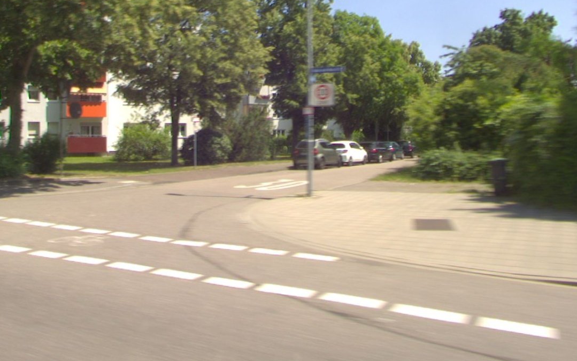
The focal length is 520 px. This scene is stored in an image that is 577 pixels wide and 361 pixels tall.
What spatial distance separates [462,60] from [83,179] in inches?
807

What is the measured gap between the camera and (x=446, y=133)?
2142 cm

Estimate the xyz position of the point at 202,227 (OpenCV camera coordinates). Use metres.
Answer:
(-1.55, 0.81, 9.41)

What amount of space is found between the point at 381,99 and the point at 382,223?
40240mm

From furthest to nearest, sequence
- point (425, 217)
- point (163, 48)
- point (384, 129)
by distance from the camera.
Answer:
1. point (384, 129)
2. point (163, 48)
3. point (425, 217)

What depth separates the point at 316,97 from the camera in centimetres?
1422

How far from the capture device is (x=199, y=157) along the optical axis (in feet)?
96.2

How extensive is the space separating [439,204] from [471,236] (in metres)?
4.03

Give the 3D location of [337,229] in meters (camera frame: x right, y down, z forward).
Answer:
(0.82, 0.81, 9.45)

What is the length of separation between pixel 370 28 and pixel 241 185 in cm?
3256

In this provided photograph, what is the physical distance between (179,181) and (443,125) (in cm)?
1078

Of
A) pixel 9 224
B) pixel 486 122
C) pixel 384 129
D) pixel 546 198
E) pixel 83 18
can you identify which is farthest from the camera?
pixel 384 129

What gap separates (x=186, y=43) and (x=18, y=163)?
9816 mm

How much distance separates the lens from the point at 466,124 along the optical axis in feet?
70.3

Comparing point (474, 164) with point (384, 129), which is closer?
point (474, 164)

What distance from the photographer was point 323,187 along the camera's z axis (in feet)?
61.8

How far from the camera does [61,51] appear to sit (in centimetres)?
2269

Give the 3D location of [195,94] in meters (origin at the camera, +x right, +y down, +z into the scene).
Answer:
(-4.80, -4.25, 26.59)

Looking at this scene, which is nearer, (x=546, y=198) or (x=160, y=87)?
(x=546, y=198)

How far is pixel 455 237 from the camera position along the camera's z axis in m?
8.67

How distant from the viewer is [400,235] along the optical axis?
8832 millimetres

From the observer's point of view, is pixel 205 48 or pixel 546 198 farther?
pixel 205 48

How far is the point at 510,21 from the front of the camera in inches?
1547
